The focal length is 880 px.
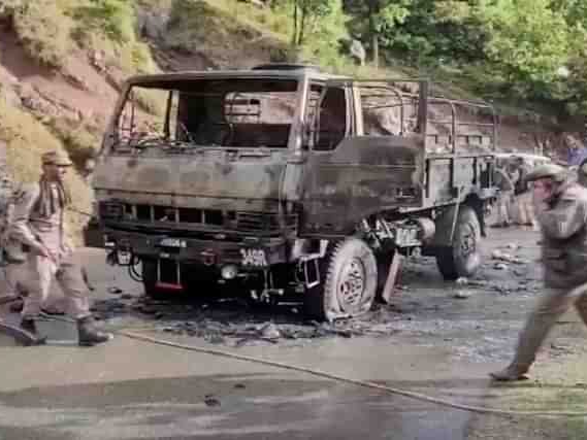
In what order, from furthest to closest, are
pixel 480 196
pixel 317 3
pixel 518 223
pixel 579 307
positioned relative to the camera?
pixel 317 3 > pixel 518 223 > pixel 480 196 > pixel 579 307

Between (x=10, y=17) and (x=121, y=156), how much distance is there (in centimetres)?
1030

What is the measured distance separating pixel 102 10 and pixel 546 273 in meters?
15.2

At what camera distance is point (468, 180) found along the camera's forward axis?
1056 centimetres

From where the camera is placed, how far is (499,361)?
6.90m

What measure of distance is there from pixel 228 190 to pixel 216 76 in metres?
1.40

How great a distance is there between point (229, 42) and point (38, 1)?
7.17 metres

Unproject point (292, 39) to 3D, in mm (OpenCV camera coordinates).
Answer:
(-28, -4910, 24016)

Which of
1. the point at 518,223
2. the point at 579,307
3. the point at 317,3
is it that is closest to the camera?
the point at 579,307

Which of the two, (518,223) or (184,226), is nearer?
(184,226)

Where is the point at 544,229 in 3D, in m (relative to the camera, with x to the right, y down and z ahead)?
(1.65, 0.06, 5.82)

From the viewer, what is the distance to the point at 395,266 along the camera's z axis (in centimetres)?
926

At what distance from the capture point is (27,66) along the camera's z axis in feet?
56.2

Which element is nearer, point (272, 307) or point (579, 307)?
point (579, 307)

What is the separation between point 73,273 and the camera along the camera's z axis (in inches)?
284

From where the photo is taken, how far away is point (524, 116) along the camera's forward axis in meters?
31.8

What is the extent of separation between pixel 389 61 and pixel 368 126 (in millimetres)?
24430

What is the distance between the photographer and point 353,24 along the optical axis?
1239 inches

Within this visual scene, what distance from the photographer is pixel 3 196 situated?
899 centimetres

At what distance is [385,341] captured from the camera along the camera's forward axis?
7612mm

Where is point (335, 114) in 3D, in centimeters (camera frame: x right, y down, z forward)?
(41, -102, 857)

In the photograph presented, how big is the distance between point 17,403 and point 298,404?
181cm

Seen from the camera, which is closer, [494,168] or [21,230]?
[21,230]
